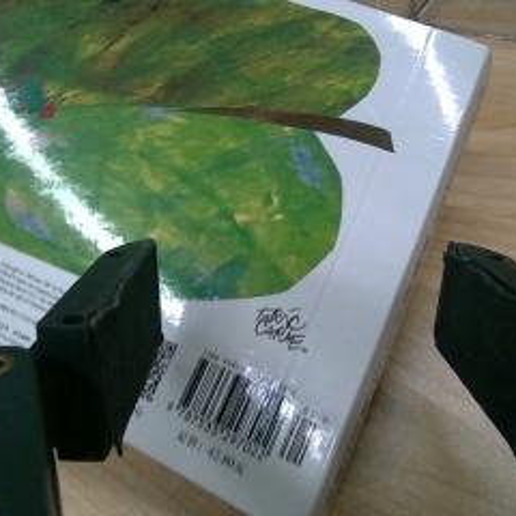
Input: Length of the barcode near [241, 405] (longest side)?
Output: close to 2.9 cm
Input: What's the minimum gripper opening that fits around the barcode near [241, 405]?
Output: That'd be about 1.5 cm.
